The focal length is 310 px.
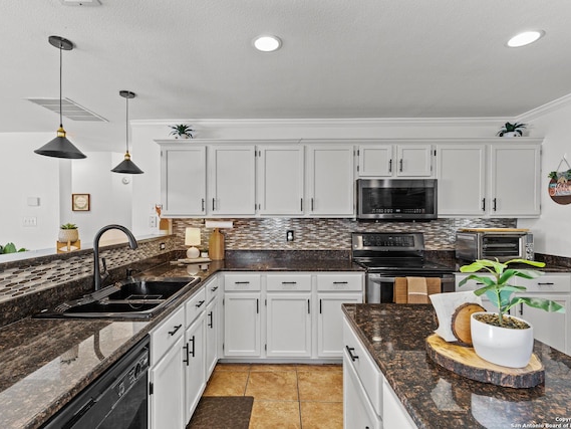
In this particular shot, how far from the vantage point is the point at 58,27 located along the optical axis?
169cm

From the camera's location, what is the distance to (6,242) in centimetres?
403

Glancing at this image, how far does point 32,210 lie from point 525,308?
576 cm

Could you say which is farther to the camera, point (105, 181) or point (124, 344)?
point (105, 181)

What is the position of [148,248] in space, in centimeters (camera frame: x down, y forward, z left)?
(31, 276, 125)

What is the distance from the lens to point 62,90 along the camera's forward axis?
2.54 metres

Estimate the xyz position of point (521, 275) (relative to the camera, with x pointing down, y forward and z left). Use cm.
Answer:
(18, 92, -69)

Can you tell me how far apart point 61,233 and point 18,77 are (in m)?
1.36

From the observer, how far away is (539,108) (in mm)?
3081

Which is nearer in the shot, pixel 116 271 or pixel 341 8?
pixel 341 8

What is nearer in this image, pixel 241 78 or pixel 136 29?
pixel 136 29

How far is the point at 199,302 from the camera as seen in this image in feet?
7.16

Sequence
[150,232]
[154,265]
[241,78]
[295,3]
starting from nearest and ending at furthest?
[295,3], [241,78], [154,265], [150,232]

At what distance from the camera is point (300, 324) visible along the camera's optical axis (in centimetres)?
286

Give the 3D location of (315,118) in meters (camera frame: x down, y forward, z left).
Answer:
(-1.04, 3.32, -0.32)

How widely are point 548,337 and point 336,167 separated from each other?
2433mm

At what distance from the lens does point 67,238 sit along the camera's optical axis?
1968mm

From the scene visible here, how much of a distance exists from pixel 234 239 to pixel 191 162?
3.15 feet

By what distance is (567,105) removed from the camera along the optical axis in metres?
2.88

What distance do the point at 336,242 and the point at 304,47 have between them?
6.81ft

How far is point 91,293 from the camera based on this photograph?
5.73 feet

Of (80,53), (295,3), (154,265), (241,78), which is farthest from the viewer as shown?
(154,265)

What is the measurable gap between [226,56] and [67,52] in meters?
1.02
